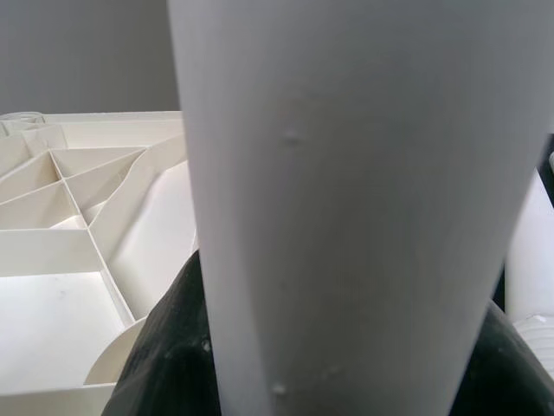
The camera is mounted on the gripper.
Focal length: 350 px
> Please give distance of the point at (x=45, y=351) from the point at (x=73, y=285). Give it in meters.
Roughly 0.06m.
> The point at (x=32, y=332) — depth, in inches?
Roughly 8in.
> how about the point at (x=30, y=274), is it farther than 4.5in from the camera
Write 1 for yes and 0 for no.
1
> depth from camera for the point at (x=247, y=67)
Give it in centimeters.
Roughly 5cm.
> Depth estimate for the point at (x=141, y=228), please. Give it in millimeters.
Roughly 312mm.
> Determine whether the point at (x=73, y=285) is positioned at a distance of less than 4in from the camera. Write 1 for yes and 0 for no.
0
